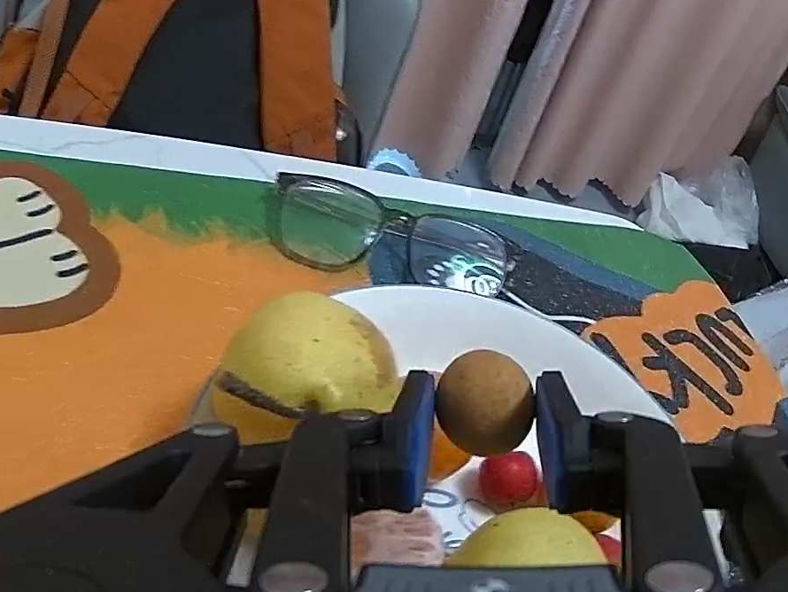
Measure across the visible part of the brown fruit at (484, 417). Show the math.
True span ≈ 2.2 cm
Edges: (484, 350), (484, 455)
Span in pixels = 455 − 350 = 105 px
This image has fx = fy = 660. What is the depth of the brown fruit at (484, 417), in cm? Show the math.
Depth = focal length × true span ÷ span in pixels = 660 × 2.2 ÷ 105 = 13.8 cm
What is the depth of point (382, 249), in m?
0.356
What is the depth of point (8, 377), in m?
0.214
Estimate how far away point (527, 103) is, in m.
1.667
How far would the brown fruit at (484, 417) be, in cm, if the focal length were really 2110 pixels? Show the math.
Depth = focal length × true span ÷ span in pixels = 2110 × 2.2 ÷ 105 = 44.2 cm
